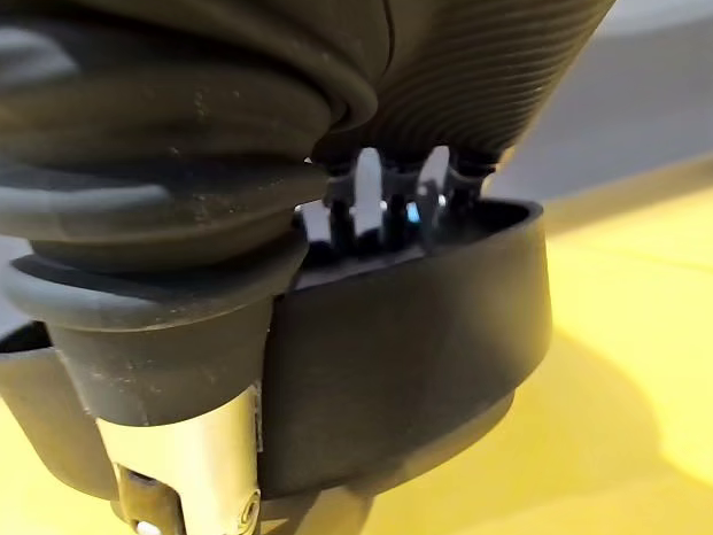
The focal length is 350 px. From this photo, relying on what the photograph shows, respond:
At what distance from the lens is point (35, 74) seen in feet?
0.118

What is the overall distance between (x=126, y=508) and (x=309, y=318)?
55 millimetres

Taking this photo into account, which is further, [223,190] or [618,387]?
[618,387]

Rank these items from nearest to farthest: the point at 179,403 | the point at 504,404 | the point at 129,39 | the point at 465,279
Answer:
1. the point at 129,39
2. the point at 179,403
3. the point at 465,279
4. the point at 504,404

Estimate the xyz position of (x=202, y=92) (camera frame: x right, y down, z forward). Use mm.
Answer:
(-19, -22, 44)

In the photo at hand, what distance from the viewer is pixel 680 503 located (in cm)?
7.9

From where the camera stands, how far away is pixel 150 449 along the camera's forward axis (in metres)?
0.064

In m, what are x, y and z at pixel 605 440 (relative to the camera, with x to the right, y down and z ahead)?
(0.072, 0.050, 0.098)

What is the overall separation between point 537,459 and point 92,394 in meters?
0.113

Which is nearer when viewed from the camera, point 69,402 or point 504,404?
point 69,402

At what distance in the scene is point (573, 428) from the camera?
0.343ft

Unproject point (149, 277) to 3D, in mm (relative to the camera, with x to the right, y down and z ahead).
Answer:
(-31, 2, 50)

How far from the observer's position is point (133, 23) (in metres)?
0.038

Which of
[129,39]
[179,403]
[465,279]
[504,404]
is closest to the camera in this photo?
[129,39]

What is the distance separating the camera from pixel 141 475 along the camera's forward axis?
6.7 cm

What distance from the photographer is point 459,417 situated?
91 mm

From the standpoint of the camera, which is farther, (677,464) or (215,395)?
(677,464)

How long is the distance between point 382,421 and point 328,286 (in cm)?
3.7

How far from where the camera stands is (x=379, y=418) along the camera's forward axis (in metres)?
0.083

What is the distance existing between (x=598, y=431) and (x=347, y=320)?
87mm

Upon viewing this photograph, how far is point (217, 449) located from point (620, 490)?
9.9cm

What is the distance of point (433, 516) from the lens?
0.311ft

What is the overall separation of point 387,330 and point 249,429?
0.120 ft
